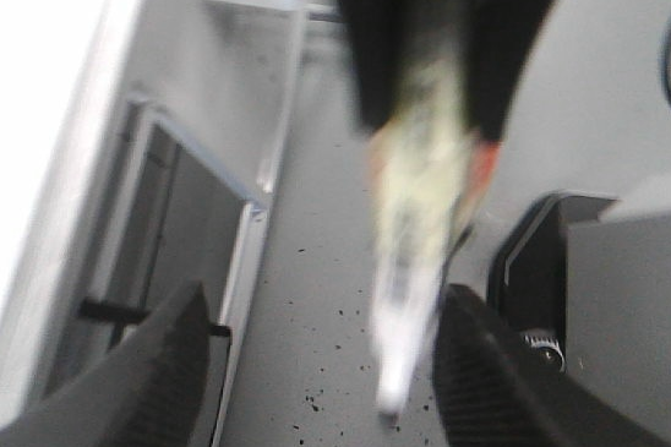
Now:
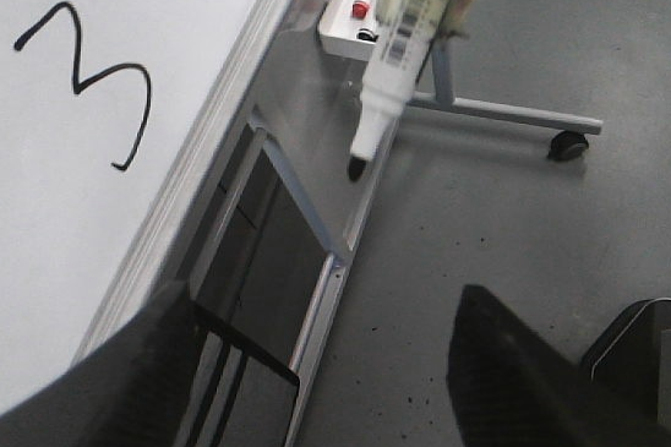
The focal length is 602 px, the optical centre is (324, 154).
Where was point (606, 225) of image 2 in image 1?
[513, 124]
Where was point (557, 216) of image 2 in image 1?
hidden
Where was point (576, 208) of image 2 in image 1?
hidden
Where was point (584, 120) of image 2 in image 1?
hidden
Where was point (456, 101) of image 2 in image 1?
hidden
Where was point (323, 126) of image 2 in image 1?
[220, 77]
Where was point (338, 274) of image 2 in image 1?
[259, 219]
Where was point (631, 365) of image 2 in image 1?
[540, 258]
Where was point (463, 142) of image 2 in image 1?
hidden
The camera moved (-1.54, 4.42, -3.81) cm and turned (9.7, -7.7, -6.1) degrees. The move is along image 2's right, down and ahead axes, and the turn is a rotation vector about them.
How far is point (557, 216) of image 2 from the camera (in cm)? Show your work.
Match in image 1: hidden, so can't triangulate
Estimated depth ≈ 109.8 cm
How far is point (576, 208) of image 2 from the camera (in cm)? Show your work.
Match in image 1: hidden, so can't triangulate
Estimated depth ≈ 109.7 cm
